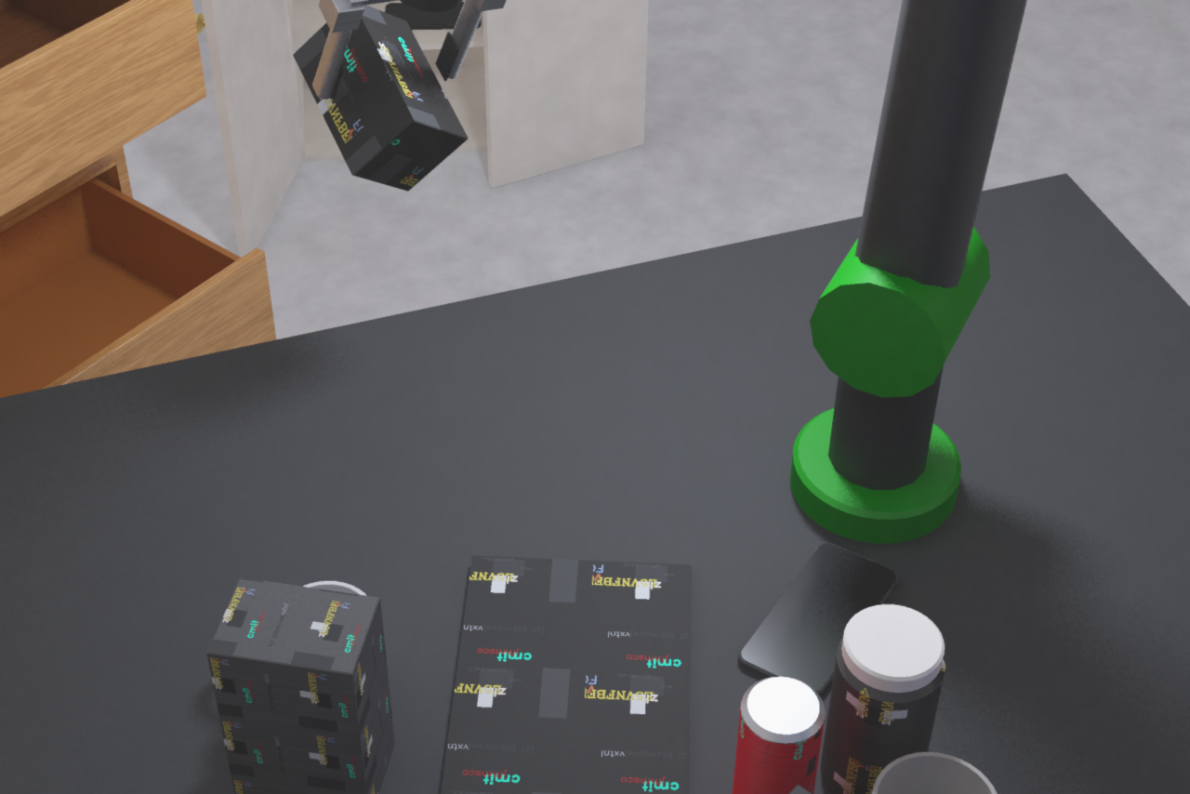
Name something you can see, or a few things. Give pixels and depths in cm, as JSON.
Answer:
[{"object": "box", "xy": [385, 102], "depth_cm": 144.7}]

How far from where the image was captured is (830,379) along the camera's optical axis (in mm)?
1610

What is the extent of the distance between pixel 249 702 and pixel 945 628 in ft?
1.718

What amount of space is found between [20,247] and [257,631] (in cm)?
110.3

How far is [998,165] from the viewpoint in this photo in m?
2.964

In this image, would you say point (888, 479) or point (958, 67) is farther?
point (888, 479)

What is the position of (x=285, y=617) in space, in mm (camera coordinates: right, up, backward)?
(-198, -141, -1198)

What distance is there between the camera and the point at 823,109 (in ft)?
10.097

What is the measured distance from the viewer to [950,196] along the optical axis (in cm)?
127.2

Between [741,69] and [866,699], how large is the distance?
6.909ft

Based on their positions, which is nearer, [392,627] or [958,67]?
[958,67]

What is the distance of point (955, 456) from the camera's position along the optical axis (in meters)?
1.491

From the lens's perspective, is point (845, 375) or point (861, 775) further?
point (845, 375)

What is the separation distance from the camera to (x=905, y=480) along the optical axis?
146.1cm

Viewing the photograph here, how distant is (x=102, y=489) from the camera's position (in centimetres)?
150.3

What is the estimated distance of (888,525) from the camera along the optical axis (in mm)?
1448

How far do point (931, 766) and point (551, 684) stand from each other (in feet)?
0.934

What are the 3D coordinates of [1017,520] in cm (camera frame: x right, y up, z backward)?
(33.6, -9.8, -148.7)
